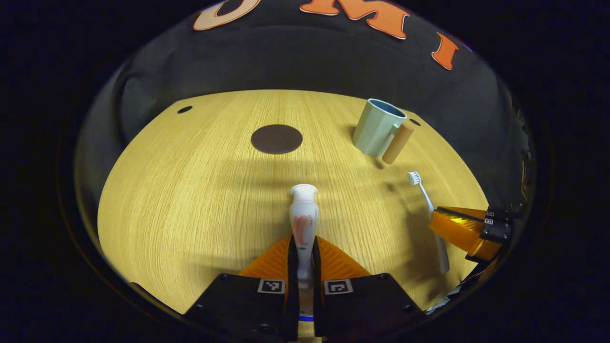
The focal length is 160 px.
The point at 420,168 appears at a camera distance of 269 millimeters.
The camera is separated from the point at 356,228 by 172 millimeters.
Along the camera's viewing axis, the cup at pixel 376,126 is 217 millimeters out.
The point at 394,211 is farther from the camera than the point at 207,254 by 67 millimeters.
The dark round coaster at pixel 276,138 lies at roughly 273 millimeters from the camera.
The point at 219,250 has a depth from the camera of 134 millimeters.
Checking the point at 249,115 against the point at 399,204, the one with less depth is the point at 399,204.
